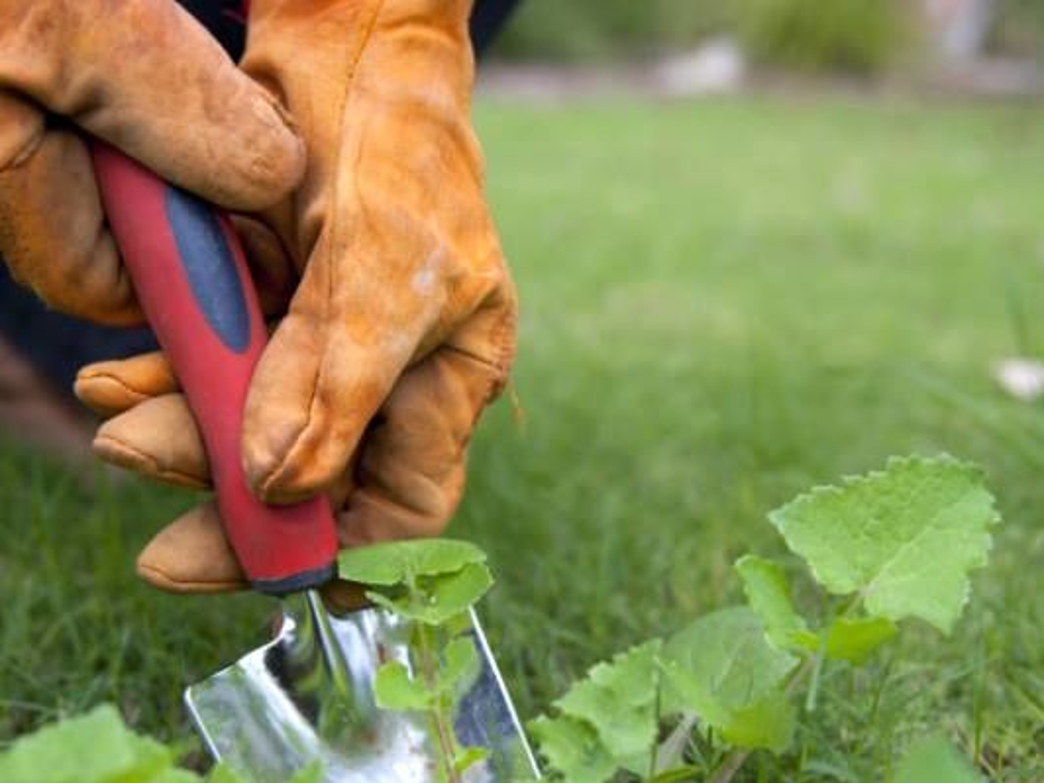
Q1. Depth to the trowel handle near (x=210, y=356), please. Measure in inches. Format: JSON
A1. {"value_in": 19.2}

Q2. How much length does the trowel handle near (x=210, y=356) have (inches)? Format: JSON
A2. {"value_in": 4.9}

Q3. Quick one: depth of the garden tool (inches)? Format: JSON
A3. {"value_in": 19.6}

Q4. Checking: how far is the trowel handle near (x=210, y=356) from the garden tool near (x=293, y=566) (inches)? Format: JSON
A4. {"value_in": 2.3}

